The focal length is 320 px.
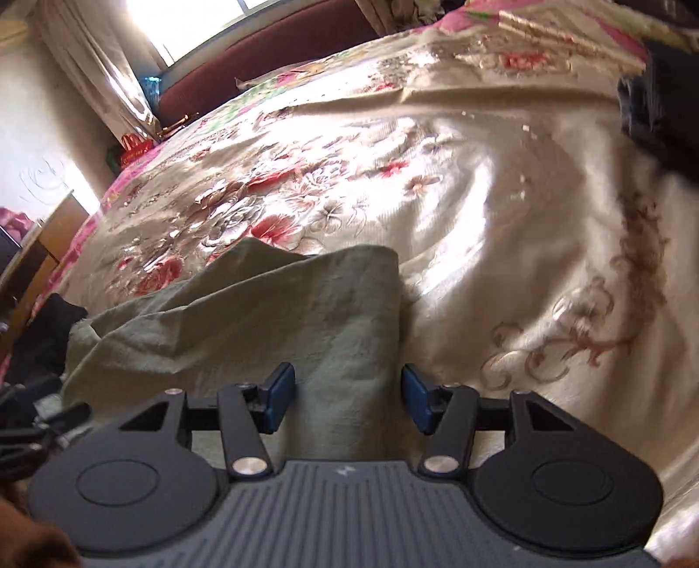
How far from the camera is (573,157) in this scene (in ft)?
0.726

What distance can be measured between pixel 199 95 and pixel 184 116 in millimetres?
190

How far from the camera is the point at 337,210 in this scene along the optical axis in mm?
291

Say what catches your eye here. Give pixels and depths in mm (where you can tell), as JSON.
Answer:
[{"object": "pants", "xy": [262, 323], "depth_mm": 176}, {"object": "bedspread", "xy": [502, 209], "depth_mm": 208}, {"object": "wooden cabinet", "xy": [26, 262]}]

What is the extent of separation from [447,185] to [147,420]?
0.855 feet

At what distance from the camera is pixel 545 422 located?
68mm

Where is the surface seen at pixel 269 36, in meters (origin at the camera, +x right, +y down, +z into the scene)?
(-0.484, -1.655, 1.575)

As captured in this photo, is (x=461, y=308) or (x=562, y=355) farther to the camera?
(x=461, y=308)

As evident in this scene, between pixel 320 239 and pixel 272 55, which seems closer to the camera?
pixel 320 239

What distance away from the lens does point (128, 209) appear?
624 mm

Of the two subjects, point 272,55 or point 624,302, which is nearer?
point 624,302

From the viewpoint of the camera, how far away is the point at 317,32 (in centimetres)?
156.4

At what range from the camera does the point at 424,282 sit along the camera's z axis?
0.659 ft

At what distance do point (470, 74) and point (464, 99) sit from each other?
147mm

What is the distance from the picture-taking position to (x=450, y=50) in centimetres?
51.4

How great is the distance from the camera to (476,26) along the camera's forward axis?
52.7cm

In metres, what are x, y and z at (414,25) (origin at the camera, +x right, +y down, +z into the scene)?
(0.431, -1.630, 1.458)
